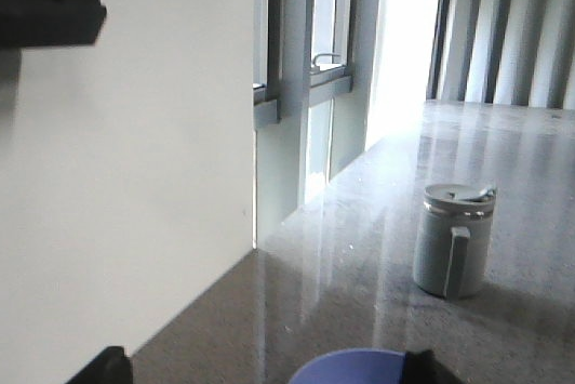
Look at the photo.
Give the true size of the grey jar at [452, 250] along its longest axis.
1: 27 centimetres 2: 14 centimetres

2

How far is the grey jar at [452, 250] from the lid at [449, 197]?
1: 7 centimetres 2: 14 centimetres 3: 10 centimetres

1

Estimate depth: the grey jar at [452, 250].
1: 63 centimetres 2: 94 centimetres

1

